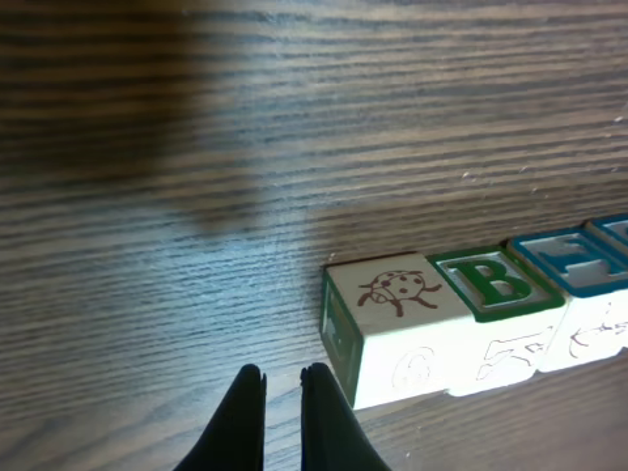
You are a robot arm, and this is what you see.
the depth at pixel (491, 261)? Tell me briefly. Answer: 5.2 in.
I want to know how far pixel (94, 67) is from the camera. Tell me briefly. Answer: About 3.1 in.
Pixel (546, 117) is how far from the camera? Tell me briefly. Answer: 4.7 in or so.
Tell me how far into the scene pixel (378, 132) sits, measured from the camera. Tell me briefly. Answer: I'd say 4.2 in.
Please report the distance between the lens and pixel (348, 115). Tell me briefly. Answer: Somewhere near 4.0 in.
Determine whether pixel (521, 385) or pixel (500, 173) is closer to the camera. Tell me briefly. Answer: Pixel (500, 173) is nearer.
